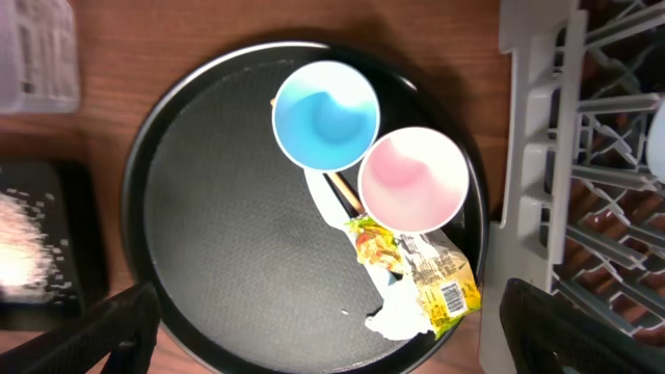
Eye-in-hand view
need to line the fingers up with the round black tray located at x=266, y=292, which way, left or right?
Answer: left
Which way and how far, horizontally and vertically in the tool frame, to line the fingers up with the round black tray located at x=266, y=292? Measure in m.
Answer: left by 0.068 m, down by 0.181 m
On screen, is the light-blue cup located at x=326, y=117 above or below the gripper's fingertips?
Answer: above
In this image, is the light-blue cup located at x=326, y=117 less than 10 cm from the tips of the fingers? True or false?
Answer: false
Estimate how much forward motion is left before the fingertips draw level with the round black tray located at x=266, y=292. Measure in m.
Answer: roughly 0.205 m
